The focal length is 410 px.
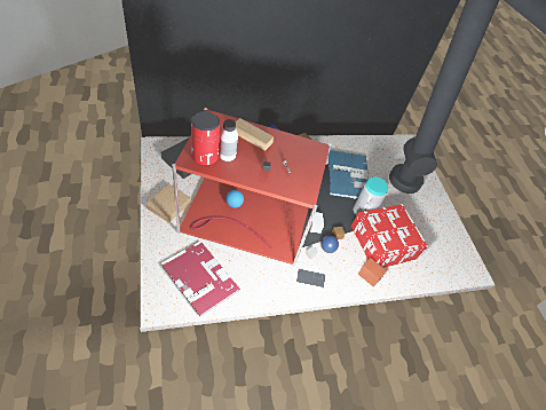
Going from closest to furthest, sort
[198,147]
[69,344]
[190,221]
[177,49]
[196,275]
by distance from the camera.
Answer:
[198,147]
[196,275]
[190,221]
[177,49]
[69,344]

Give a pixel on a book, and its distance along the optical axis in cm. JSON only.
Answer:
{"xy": [347, 173], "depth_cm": 150.9}

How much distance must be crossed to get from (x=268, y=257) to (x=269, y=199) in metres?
0.218

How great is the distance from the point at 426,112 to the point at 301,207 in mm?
498

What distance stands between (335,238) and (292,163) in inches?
12.32

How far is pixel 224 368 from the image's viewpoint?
6.366 ft

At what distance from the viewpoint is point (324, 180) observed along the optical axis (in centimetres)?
148.7

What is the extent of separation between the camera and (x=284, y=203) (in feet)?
4.521

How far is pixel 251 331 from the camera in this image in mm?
2069

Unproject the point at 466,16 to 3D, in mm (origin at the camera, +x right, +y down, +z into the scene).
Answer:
(487, -472, 1030)

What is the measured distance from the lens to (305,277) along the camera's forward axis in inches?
48.36

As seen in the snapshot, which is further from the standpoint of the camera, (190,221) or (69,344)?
(69,344)

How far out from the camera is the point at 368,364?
2.043 meters

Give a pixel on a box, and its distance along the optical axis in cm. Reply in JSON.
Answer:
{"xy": [166, 203], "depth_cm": 129.6}

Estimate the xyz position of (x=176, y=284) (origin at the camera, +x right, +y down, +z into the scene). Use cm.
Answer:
(-27.0, 22.5, 115.5)

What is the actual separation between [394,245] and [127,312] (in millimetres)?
1414

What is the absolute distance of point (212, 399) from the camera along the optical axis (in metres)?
1.849

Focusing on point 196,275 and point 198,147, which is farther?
point 196,275

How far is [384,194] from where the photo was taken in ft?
4.248

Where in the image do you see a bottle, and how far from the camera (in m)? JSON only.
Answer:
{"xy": [228, 141], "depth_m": 1.014}
